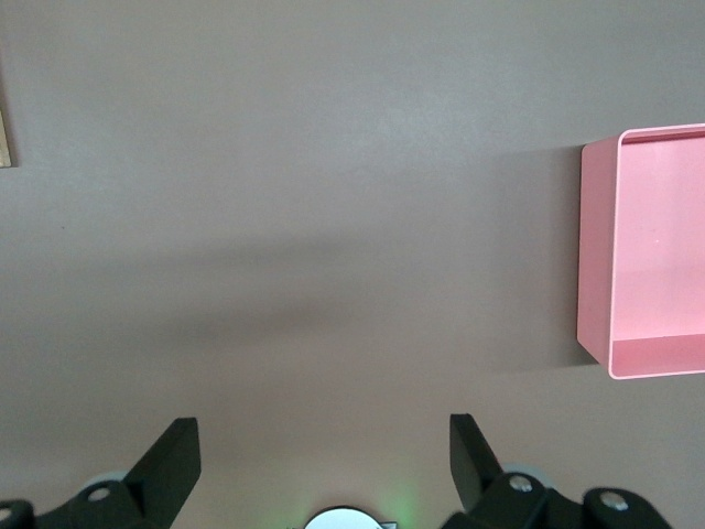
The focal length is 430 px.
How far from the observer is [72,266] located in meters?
0.627

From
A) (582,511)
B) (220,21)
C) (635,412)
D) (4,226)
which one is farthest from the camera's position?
(635,412)

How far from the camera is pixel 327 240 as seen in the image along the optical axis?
624mm

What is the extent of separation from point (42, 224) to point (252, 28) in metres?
0.412

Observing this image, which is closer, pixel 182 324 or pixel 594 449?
pixel 182 324

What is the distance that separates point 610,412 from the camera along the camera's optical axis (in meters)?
0.683

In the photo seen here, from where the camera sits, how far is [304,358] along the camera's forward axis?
660 millimetres

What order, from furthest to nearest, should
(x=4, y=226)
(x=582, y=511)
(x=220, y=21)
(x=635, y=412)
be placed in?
(x=635, y=412), (x=4, y=226), (x=220, y=21), (x=582, y=511)

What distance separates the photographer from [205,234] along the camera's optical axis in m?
0.620

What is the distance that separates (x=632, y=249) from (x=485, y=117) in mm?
295

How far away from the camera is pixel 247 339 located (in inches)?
25.69

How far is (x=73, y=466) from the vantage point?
693mm

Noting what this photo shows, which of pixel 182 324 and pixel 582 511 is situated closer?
pixel 582 511

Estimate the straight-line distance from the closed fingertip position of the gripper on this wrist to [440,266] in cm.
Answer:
49.2

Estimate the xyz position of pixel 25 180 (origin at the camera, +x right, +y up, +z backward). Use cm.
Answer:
(-46.9, 12.3, -60.2)

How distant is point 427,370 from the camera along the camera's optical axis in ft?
2.185

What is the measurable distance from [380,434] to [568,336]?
334 mm

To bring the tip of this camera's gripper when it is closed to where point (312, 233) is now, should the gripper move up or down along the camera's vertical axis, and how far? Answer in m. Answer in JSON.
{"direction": "up", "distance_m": 0.108}

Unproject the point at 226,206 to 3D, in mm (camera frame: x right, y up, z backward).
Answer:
(-185, 86, -612)

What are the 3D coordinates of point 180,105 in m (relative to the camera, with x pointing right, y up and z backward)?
(-0.242, 0.222, -0.585)

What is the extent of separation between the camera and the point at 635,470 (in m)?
0.704

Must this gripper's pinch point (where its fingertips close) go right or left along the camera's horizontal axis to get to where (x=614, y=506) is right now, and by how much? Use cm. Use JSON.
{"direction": "right", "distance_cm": 6.8}

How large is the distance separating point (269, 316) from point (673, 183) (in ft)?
2.032

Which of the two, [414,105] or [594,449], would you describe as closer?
[414,105]

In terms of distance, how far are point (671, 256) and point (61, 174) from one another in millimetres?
895

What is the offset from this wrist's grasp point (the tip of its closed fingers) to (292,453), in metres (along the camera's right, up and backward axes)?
(-0.091, -0.245, -0.528)

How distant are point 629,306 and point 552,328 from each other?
0.389 feet
